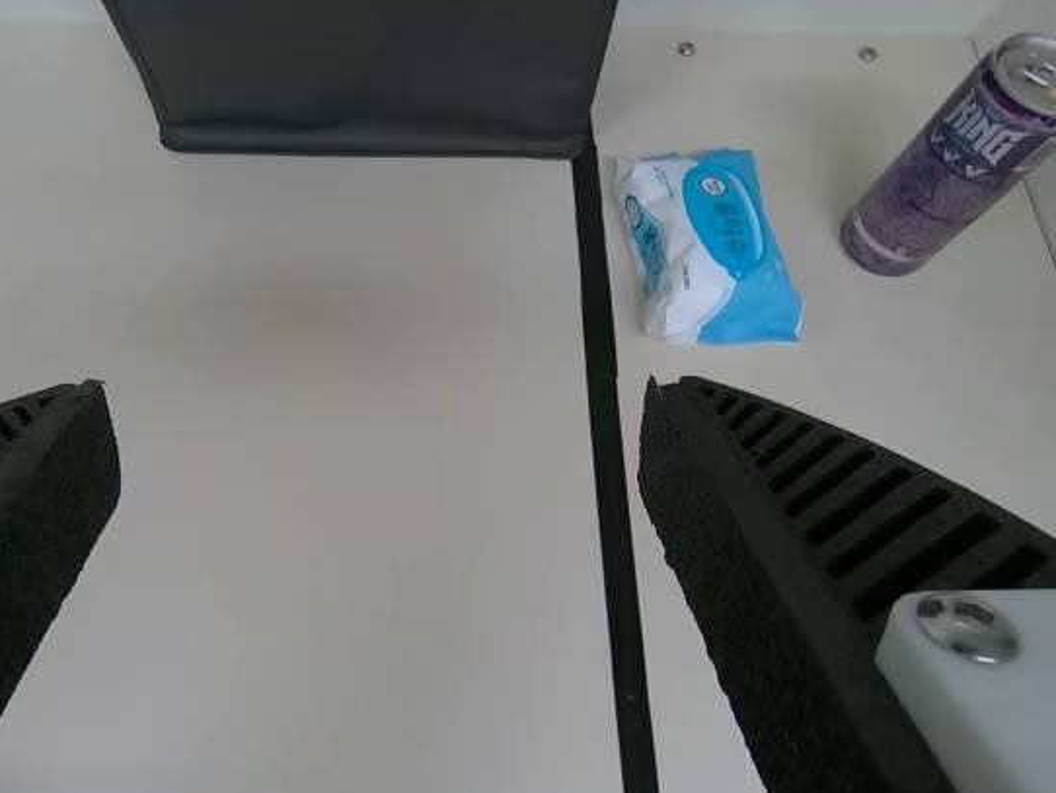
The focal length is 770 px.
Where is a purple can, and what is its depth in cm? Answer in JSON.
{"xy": [957, 164], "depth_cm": 40.9}
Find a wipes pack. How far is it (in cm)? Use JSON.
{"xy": [716, 248], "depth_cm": 44.5}
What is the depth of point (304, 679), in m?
0.395
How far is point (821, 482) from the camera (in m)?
0.085
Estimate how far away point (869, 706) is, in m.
0.060
